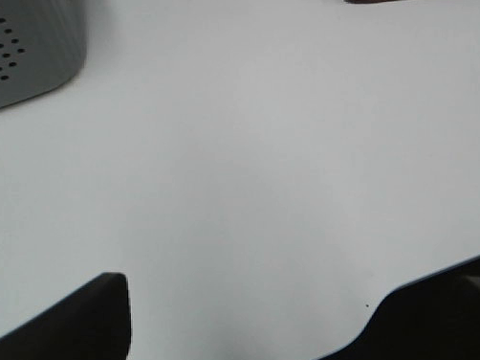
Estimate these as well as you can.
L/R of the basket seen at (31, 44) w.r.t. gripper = left
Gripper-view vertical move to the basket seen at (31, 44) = up
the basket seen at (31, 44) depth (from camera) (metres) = 0.350
